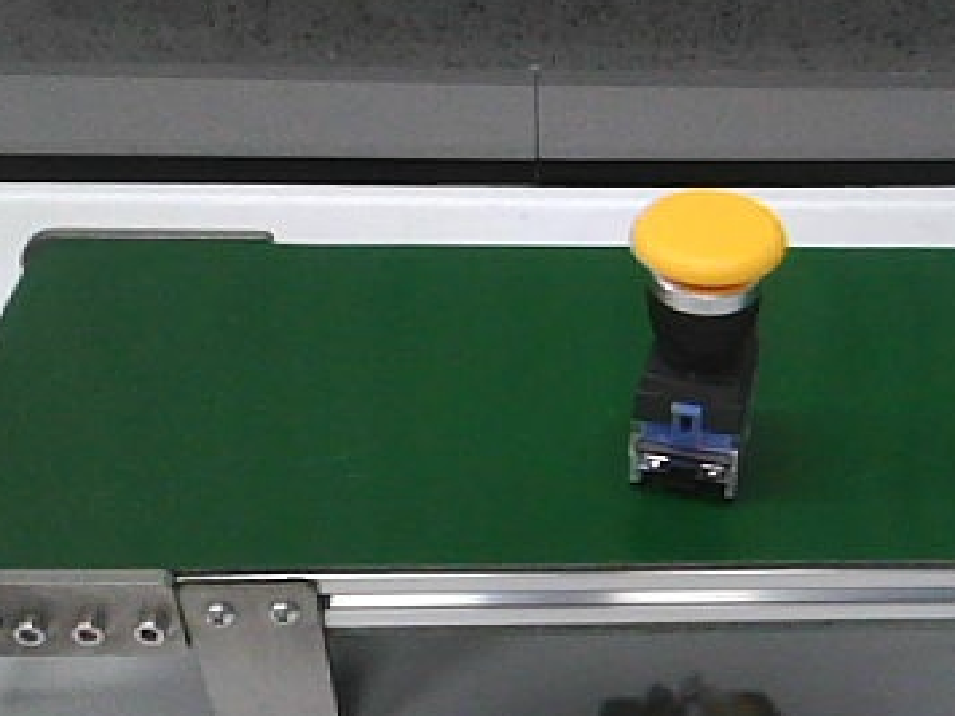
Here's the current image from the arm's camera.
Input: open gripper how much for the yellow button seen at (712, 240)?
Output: about 3.7 cm
